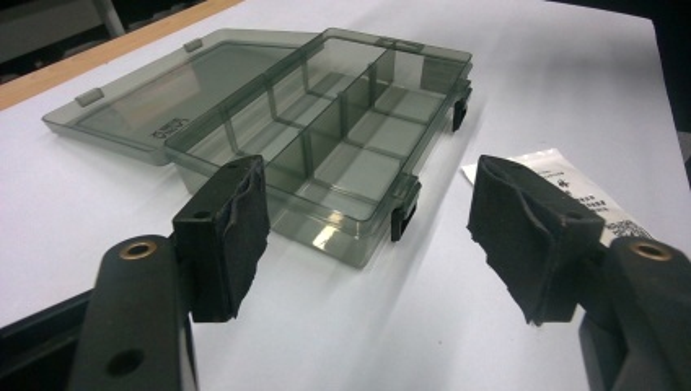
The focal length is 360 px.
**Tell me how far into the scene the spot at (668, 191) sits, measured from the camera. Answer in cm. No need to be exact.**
23 cm

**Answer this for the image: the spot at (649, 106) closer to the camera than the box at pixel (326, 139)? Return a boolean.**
False

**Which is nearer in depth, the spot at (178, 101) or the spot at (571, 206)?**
The spot at (571, 206)

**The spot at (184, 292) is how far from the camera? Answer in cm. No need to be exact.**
7 cm

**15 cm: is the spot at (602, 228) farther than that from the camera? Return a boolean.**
False

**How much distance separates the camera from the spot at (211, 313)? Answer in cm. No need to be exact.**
8 cm

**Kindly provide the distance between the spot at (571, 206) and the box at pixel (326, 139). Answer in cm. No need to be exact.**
18 cm

